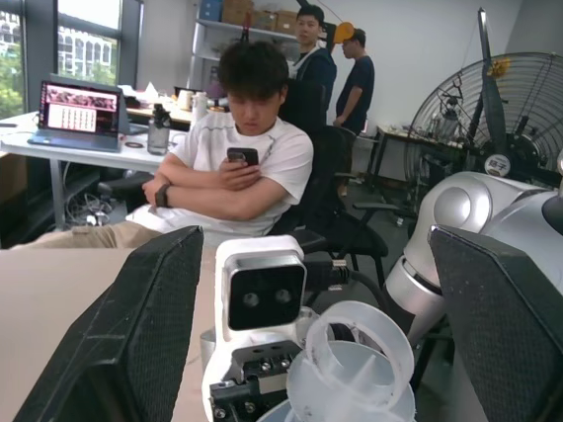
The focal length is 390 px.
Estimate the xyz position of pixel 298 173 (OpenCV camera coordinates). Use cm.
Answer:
(5.2, -11.2, 117.8)

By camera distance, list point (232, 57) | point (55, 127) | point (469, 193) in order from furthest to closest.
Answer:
point (55, 127), point (232, 57), point (469, 193)

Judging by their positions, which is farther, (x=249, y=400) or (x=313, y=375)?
(x=249, y=400)

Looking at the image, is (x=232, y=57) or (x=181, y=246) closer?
(x=181, y=246)

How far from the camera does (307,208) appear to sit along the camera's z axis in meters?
1.263

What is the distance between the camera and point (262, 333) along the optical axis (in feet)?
0.703

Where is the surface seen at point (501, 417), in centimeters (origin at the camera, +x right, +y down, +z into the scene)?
(4.2, 3.9, 7.3)

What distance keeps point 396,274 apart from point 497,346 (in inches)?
10.89

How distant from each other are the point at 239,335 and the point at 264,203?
918 millimetres

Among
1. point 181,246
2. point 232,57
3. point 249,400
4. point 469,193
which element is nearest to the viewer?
point 181,246

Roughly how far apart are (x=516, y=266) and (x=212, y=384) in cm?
16.2

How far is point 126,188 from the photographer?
1.227 m

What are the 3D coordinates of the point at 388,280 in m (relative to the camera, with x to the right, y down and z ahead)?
(0.097, 0.063, 0.353)

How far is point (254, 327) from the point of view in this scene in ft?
0.670

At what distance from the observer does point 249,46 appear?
1077mm

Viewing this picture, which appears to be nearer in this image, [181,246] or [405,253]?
[181,246]

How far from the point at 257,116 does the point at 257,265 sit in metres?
1.001

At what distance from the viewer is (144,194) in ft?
4.116

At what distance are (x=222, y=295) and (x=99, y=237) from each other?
3.239ft

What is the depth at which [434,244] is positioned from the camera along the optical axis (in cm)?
10.7

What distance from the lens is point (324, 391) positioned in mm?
114

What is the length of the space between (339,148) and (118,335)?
4.083 feet

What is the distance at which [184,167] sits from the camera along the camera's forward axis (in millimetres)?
1235
